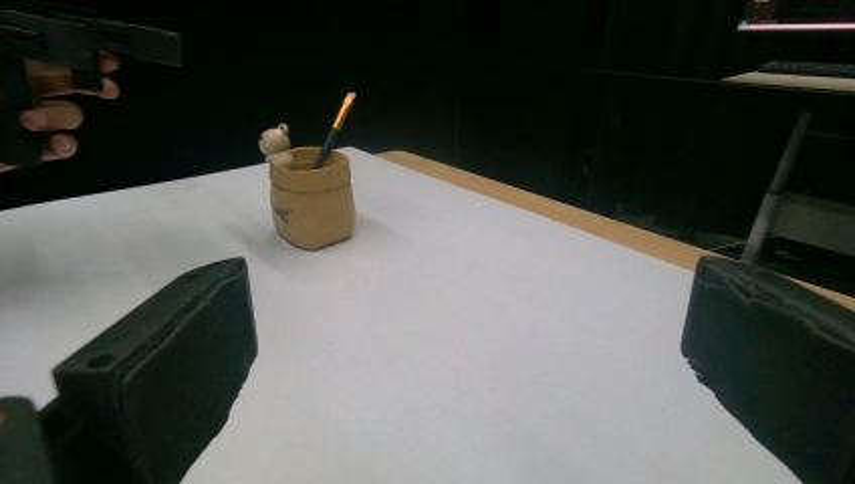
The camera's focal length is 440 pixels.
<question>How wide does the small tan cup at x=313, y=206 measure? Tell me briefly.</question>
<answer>Approximately 7.4 cm.</answer>
